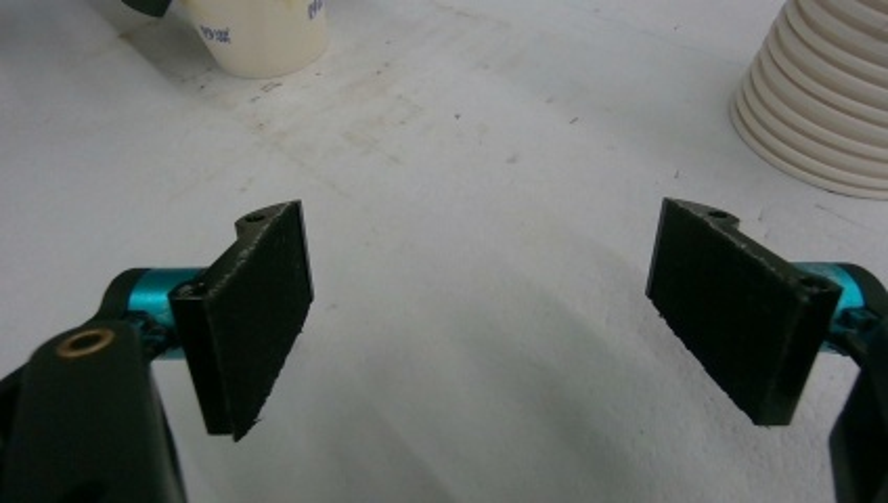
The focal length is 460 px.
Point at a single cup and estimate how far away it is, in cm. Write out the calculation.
Location: (267, 36)
Edges: (202, 39), (327, 39)
Apparent size = 327 - 202 = 125 px
True size: about 5.2 cm
Depth = focal length * true size / apparent size = 460 * 5.2 / 125 = 19.1 cm
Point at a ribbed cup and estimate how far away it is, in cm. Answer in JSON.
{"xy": [817, 95], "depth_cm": 13.7}
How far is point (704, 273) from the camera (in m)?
0.087
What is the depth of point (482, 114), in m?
0.176
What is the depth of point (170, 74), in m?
0.204
